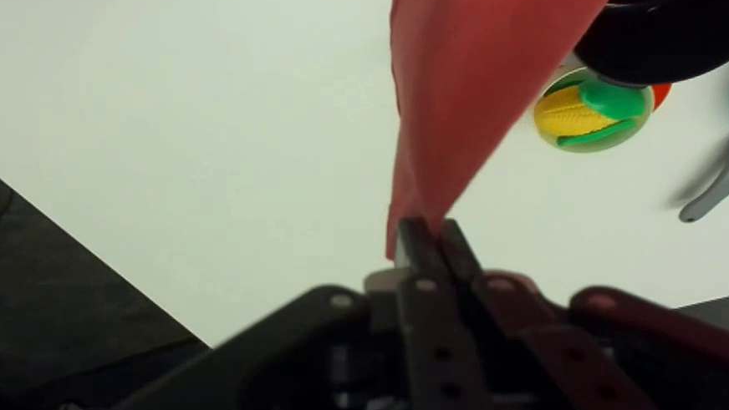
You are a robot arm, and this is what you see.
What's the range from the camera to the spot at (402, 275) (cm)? 14.4
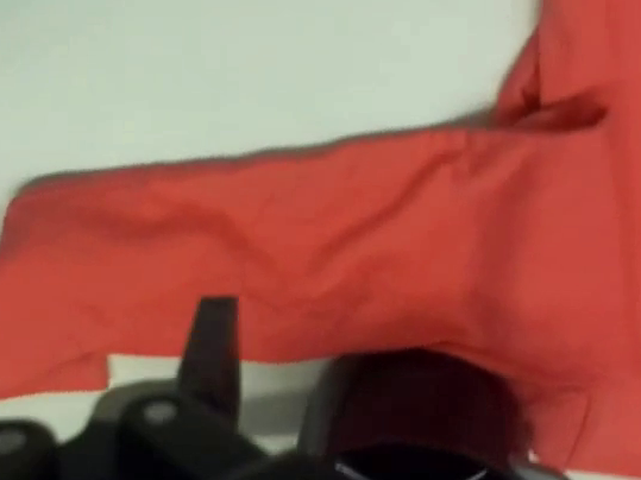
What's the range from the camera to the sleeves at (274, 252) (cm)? 40.4
